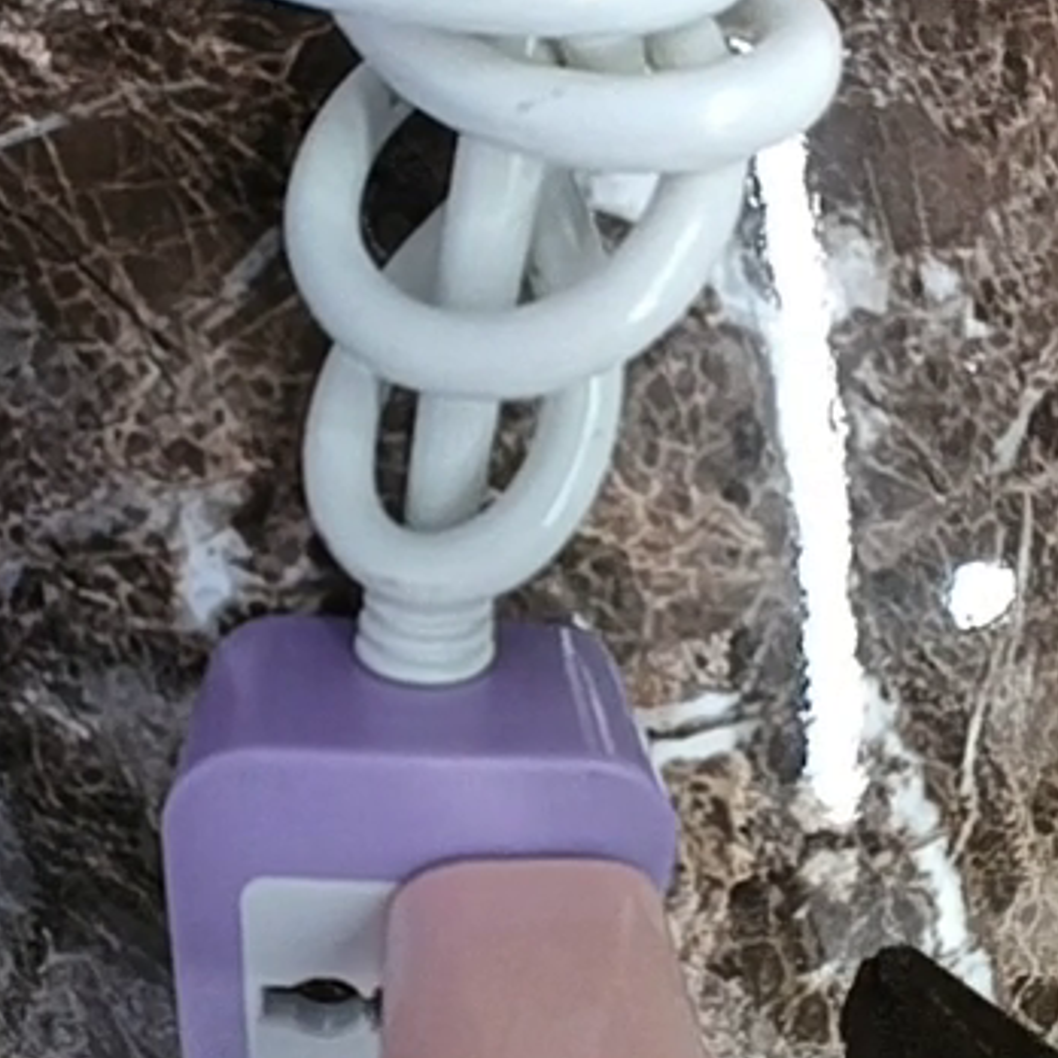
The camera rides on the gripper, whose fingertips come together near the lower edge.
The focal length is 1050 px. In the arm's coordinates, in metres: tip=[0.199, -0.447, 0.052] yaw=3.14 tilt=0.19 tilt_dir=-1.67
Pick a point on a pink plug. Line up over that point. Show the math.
Pink plug: at (539, 1050)
Going straight down, the gripper lands at: (423, 841)
Error right in the picture ~ 0.007 m
Error up in the picture ~ 0.018 m (measured parallel to the ground, though from here the point appears below the landing spot)
Picture right, in the arm's axes = (cos(yaw), sin(yaw)) = (cos(3.14), sin(3.14)) = (-1.000, 0.002)
Picture up, in the arm's axes = (-sin(yaw), cos(yaw)) = (-0.002, -1.000)
Move = error right * picture right + error up * picture up = 0.007 * (-1.000, 0.002) + 0.018 * (-0.002, -1.000) = (-0.007, -0.018) m
Goal = tip + move = (0.199, -0.447) + (-0.007, -0.018) = (0.192, -0.465) m
Distance to move = sqrt((-0.007)**2 + (-0.018)**2) = 0.019 m
Lined up already (within 0.02 m)? 0.019 < 0.02, so yes
